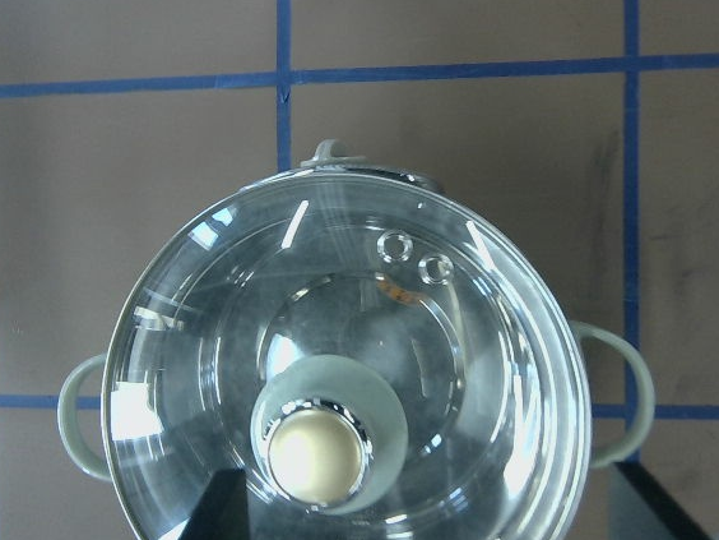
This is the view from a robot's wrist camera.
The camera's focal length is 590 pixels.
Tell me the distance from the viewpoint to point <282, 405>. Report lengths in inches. 10 inches
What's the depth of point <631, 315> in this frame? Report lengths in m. 0.40 metres
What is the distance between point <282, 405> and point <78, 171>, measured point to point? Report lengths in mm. 303 millimetres
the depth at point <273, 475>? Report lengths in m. 0.24 metres
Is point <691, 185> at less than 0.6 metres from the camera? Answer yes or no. Yes
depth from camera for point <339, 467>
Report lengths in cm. 23 centimetres
